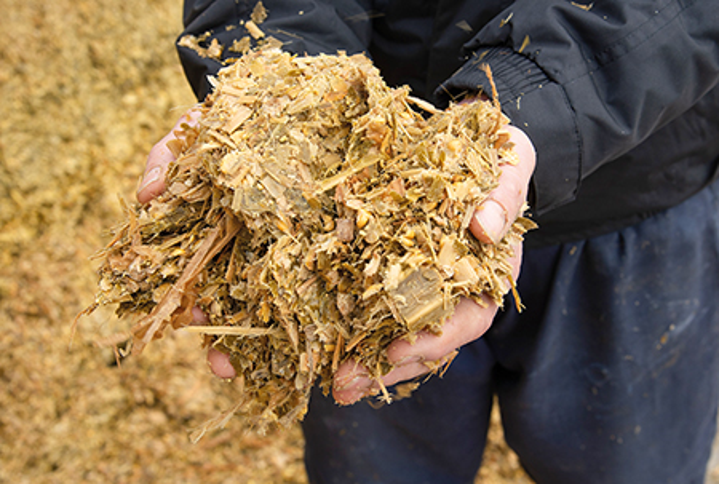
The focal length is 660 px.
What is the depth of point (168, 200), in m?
0.374
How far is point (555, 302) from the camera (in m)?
0.483
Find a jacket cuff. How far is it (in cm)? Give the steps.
Pixel: (529, 117)
Edge pixels: (481, 50), (577, 189)
Size in the image = √((577 - 481)² + (189 - 50)²) = 169 px
Actual size ≈ 9.4 cm
Distance = focal length · actual size / size in the image = 660 · 9.4 / 169 = 36.7 cm
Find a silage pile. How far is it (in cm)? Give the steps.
Pixel: (313, 224)
Edge pixels: (99, 304), (505, 141)
Size in the image = √((505 - 99)² + (304 - 141)²) = 437 px
Actual size ≈ 23.5 cm
Distance = focal length · actual size / size in the image = 660 · 23.5 / 437 = 35.5 cm
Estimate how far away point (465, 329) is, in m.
0.354
